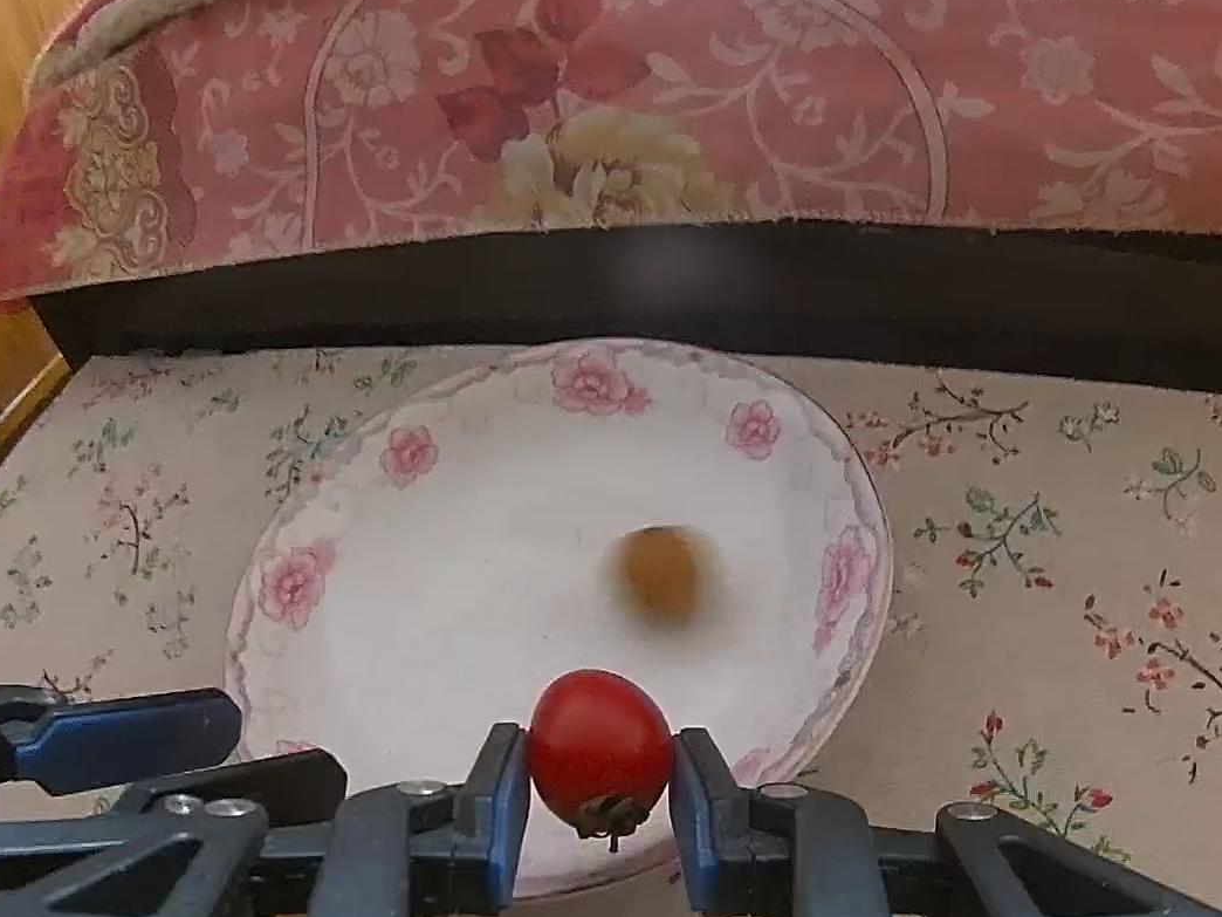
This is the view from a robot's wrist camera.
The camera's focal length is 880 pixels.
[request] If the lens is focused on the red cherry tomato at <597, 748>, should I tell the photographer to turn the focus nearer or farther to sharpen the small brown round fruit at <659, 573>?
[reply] farther
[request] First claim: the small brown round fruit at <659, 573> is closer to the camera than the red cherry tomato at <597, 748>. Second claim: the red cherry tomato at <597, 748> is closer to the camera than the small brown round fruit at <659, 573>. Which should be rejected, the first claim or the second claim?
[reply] the first claim
